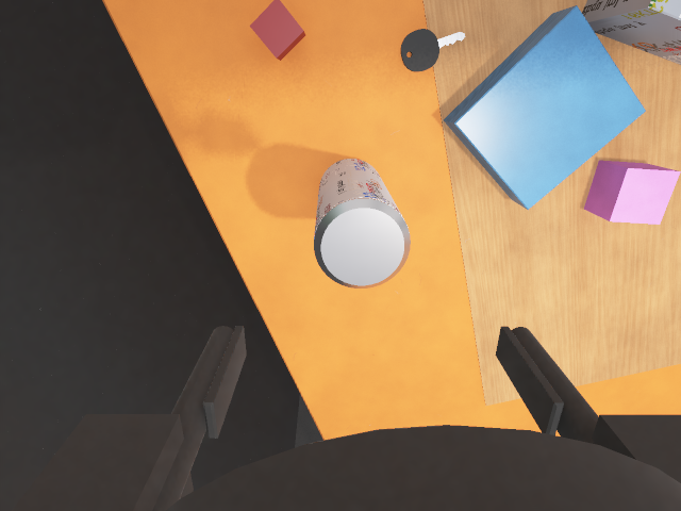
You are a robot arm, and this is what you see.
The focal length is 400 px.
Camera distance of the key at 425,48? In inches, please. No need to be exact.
12 inches
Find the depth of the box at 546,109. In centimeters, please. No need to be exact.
29 centimeters
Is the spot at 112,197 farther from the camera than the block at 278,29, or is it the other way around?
The spot at 112,197
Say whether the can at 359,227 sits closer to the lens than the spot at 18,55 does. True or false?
True
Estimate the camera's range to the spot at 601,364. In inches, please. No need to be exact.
16 inches
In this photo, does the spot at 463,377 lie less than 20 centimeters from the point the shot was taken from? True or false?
False
